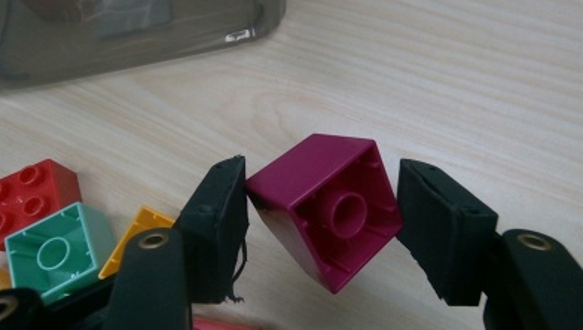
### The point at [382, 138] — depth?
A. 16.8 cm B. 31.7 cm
A.

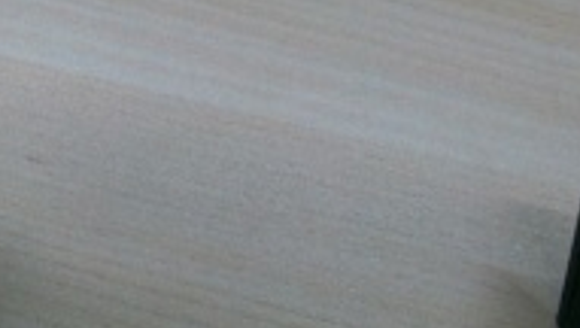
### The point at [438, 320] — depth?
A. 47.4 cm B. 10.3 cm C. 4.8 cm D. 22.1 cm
B.

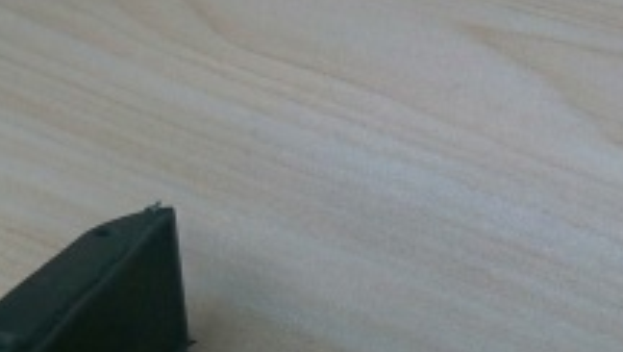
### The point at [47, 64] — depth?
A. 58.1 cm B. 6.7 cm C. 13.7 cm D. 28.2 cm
C.

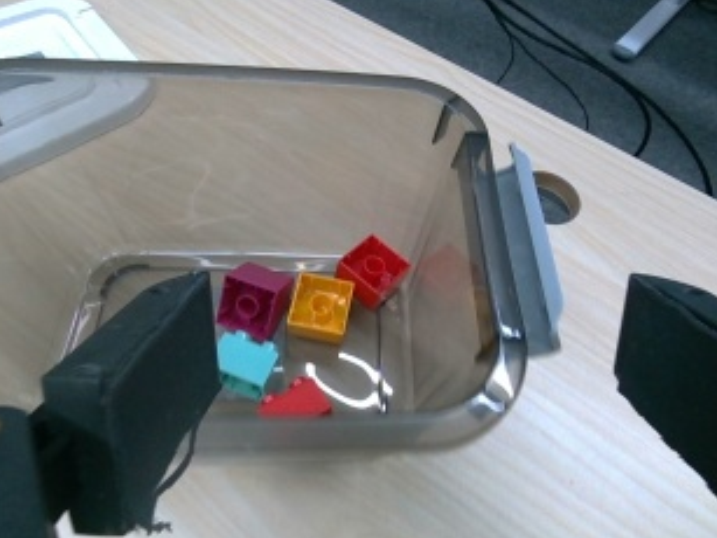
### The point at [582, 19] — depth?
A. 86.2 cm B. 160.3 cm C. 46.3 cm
B.

